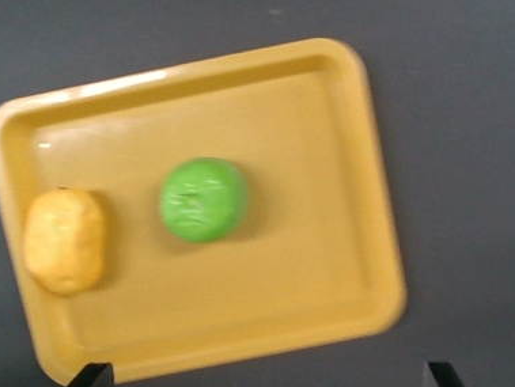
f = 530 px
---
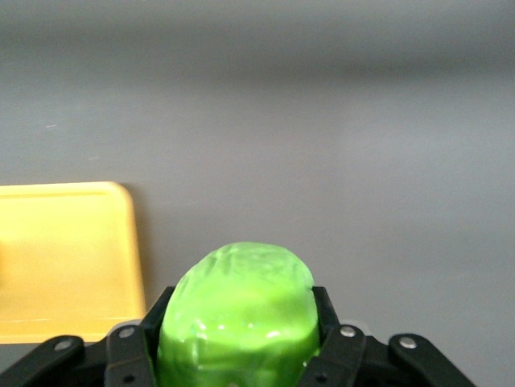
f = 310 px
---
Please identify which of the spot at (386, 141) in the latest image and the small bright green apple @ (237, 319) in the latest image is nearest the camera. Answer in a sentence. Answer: That would be the small bright green apple @ (237, 319) in the latest image.
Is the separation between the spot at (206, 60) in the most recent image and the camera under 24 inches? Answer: Yes
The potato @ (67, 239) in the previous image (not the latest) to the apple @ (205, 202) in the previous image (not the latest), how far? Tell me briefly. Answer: Looks like 4.6 inches.
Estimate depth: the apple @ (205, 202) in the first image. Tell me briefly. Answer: Depth: 17.0 inches.
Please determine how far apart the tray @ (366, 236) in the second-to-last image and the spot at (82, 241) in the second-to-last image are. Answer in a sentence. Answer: My estimate is 9.6 inches.
